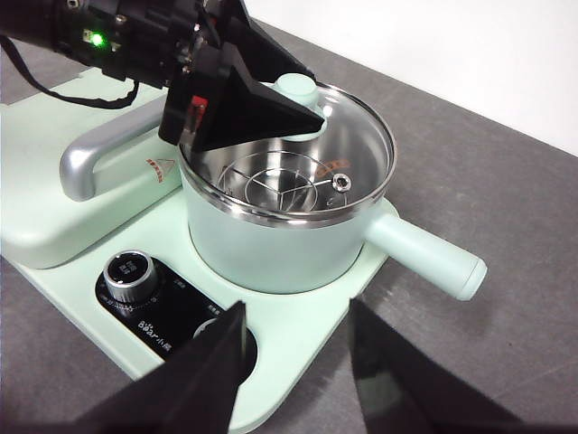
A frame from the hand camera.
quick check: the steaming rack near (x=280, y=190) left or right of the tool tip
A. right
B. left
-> B.
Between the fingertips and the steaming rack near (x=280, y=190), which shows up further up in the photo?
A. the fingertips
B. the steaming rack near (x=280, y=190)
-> B.
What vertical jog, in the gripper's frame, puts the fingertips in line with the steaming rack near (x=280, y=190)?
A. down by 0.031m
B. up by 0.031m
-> A.
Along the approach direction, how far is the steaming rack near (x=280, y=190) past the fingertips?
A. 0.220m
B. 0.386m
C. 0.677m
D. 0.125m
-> A.
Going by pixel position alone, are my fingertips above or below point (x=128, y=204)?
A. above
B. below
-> B.
